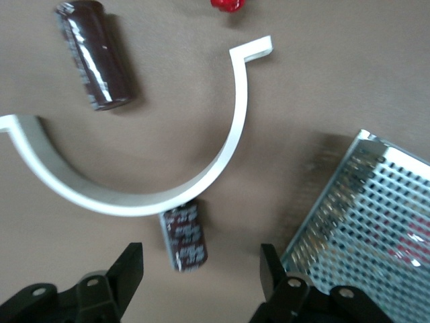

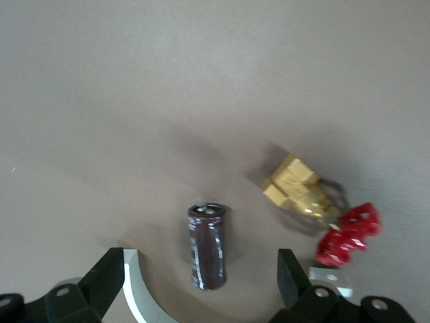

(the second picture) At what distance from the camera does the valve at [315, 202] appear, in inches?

7.0 inches

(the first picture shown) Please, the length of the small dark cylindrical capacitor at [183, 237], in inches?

1.9 inches

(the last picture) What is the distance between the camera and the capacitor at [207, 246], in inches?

7.7 inches

